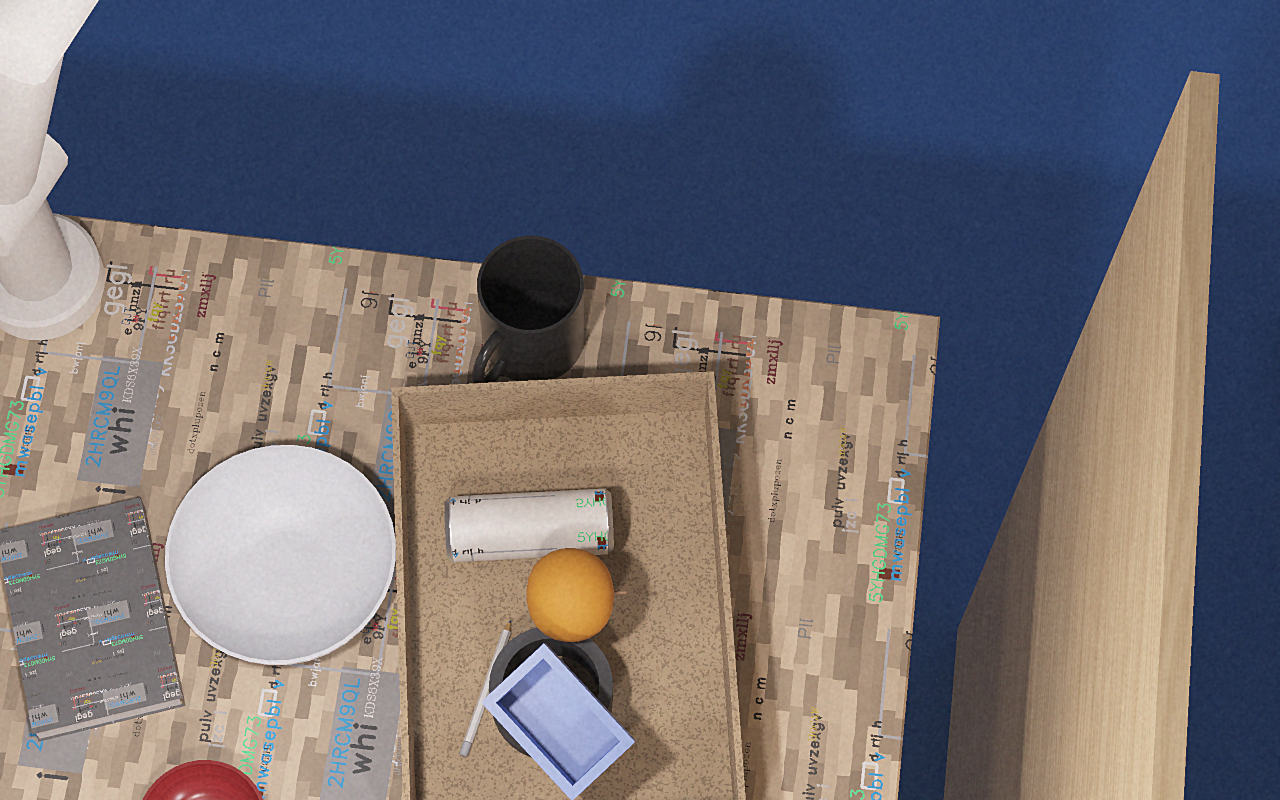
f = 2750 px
**Question:** Depth estimate for the pencil at [483, 695], please. In centimeters, please. Answer in a sentence.
**Answer:** The depth of the pencil at [483, 695] is 218 centimetres.

**Question:** Say the depth of the bowl at [280, 554]. In centimeters, please. Answer in a sentence.
**Answer:** Measured from the camera, the bowl at [280, 554] is 223 centimetres away.

**Question:** Check: the point at [278, 451] nearer than 360 centimetres to camera?
**Answer:** yep

**Question:** Which one is closer to the lens, the point at [906, 116] or the mug at [529, 301], in this image? Answer in a sentence.
**Answer:** When the point at [906, 116] and the mug at [529, 301] are compared by distance to the camera, the closer is the mug at [529, 301].

**Question:** What distance separates the tray at [558, 721] from the camera? In centimeters, please. Answer in a sentence.
**Answer:** The range from the camera to the tray at [558, 721] is 212 centimetres.

**Question:** Going by depth from the camera, is the point at [1246, 2] the nearer one relative to the point at [403, 632]?
**Answer:** nope

**Question:** Give me the range from the camera to the point at [45, 139]. In centimeters, please. Answer in a sentence.
**Answer:** Along the camera's viewing axis, the point at [45, 139] is 211 centimetres out.

